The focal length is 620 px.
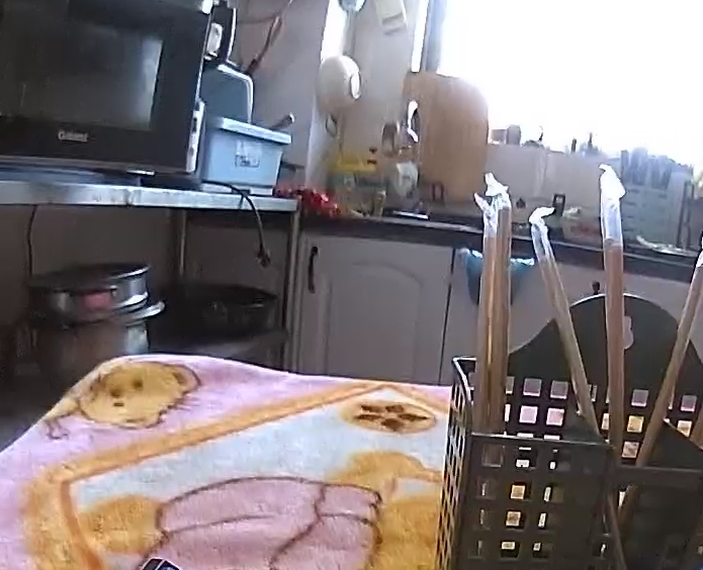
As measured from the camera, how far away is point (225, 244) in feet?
5.918

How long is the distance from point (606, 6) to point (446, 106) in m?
0.760

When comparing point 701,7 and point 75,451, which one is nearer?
point 75,451

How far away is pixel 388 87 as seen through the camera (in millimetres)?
2188

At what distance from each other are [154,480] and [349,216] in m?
1.329

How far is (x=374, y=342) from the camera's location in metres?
1.692

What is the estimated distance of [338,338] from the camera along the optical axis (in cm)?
172.1

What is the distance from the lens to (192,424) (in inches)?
20.33

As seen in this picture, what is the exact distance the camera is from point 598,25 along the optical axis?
6.848 ft

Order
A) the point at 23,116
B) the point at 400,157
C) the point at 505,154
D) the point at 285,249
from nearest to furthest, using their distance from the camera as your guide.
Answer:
1. the point at 23,116
2. the point at 285,249
3. the point at 400,157
4. the point at 505,154

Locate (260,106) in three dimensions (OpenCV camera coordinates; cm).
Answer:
(-30.4, -58.9, 198.0)

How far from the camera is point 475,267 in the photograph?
1.515m

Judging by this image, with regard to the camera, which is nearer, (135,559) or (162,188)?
(135,559)

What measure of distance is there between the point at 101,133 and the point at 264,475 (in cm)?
59.1

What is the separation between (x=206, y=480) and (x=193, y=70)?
0.694 metres

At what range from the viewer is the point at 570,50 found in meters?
2.119

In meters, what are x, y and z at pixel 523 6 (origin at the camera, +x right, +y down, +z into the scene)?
(0.611, -1.093, 2.166)
